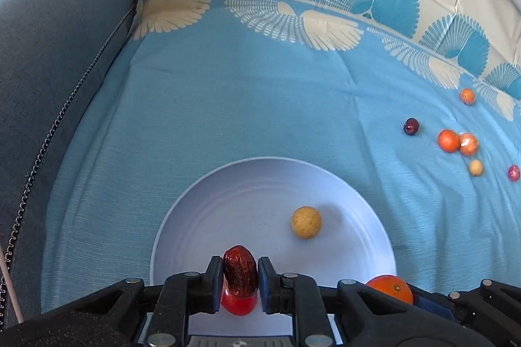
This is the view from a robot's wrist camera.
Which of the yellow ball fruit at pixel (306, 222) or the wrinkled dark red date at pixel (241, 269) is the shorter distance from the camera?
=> wrinkled dark red date
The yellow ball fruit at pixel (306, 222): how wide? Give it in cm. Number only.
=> 2.6
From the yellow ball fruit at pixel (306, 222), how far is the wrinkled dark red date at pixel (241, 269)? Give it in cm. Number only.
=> 9.2
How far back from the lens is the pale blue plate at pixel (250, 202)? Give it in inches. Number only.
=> 8.9
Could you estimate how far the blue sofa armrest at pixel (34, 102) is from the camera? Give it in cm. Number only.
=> 17.2
